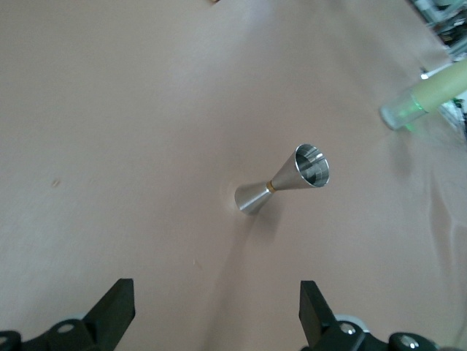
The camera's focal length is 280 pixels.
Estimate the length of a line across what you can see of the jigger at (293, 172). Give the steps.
True span ≈ 12.3 cm
Edge pixels: (234, 197), (326, 159)
Span in the image = √((326 - 234)² + (197 - 159)²) = 100 px
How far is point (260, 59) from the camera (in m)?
0.51
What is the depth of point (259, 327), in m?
0.31
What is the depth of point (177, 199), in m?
0.32
